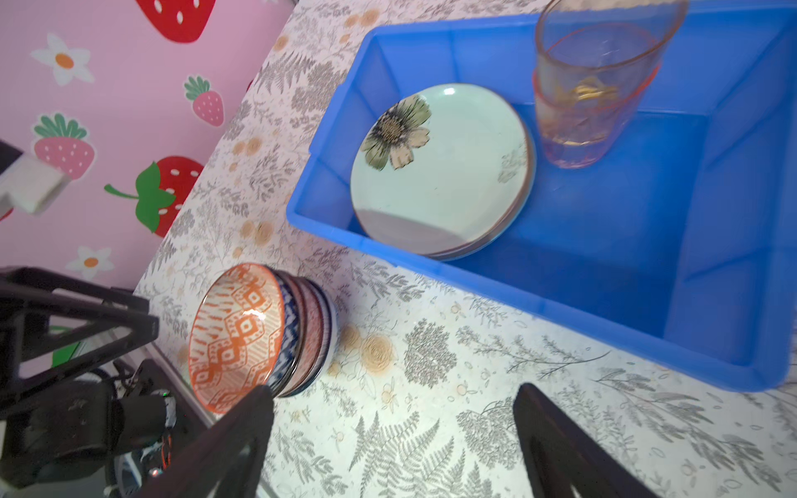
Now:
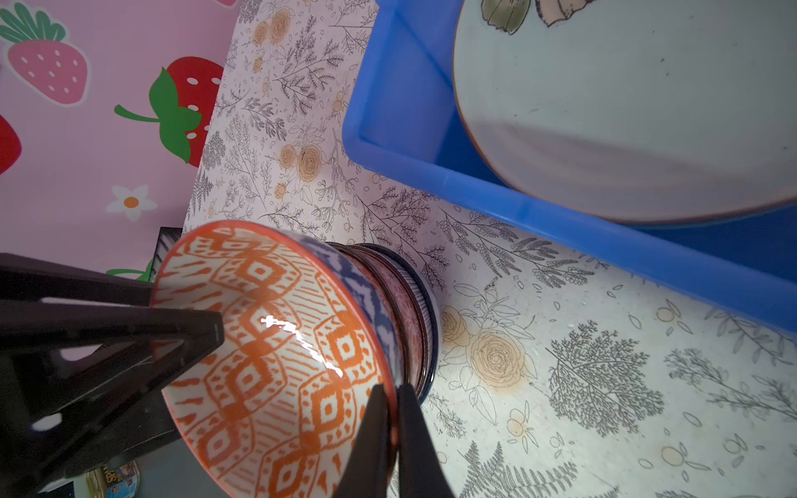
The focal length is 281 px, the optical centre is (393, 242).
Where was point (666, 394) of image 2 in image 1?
[457, 354]
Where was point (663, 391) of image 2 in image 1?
[456, 352]
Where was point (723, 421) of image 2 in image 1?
[479, 363]
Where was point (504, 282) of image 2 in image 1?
[382, 302]
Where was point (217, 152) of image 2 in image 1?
[186, 224]
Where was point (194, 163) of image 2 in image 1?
[160, 233]
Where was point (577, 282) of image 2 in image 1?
[417, 297]
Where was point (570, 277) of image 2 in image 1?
[414, 295]
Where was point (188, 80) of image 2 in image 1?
[172, 171]
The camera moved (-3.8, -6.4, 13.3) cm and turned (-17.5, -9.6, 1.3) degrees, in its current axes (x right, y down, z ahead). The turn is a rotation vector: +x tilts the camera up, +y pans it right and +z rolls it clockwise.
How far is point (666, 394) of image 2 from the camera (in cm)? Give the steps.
Match in image 1: (457, 354)
Lens distortion: small, but non-square pixels can throw off triangulation
Depth by eye: about 15.7 cm
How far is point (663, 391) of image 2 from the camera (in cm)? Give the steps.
Match in image 1: (456, 352)
Lens distortion: small, but non-square pixels can throw off triangulation
Depth by eye: about 15.8 cm
